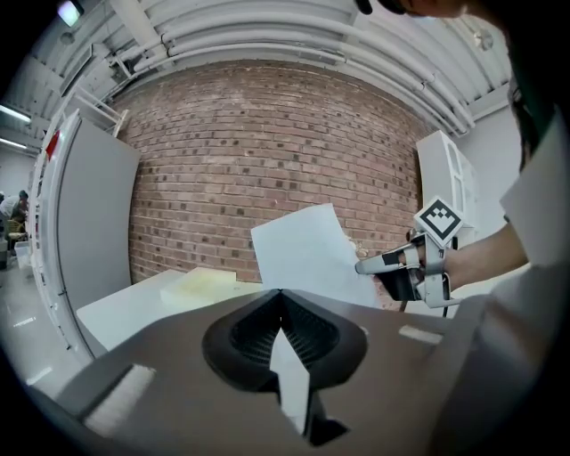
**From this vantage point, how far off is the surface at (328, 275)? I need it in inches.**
It's roughly 9.0 inches from the lens.

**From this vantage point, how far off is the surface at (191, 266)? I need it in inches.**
Roughly 27.9 inches.

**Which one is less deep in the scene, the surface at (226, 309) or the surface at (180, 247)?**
It looks like the surface at (226, 309) is nearer.

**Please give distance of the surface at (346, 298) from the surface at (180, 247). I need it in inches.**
Estimated: 35.2 inches.

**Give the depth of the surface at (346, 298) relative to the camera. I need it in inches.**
8.1 inches or so.

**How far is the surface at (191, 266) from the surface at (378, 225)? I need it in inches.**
Around 48.7 inches.

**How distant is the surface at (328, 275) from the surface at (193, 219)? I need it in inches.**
Roughly 31.0 inches.

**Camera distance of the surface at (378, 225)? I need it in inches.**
Estimated at 31.6 inches.

